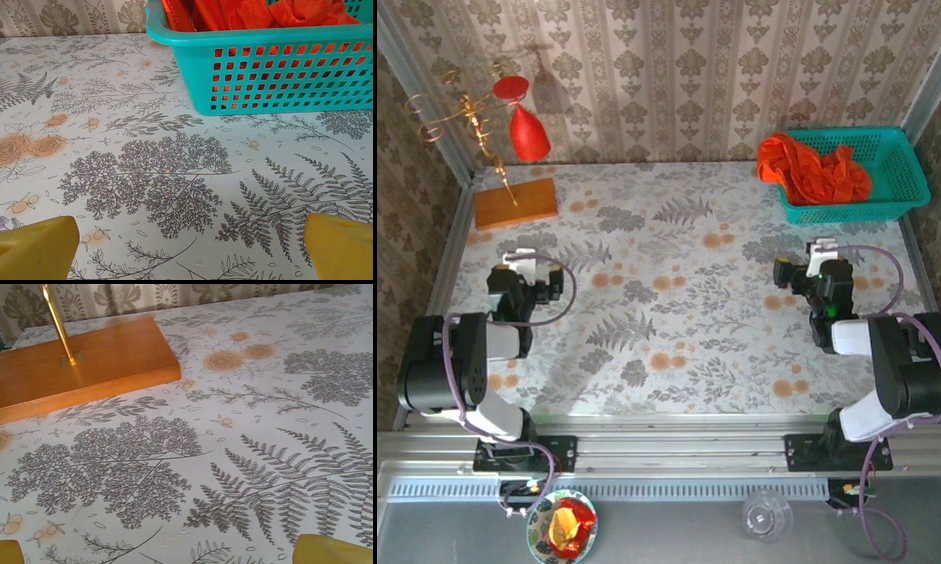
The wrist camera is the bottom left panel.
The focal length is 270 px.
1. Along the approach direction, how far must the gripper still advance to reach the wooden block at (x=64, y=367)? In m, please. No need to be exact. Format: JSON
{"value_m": 0.23}
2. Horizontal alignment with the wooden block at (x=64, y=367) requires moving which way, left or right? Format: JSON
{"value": "left"}
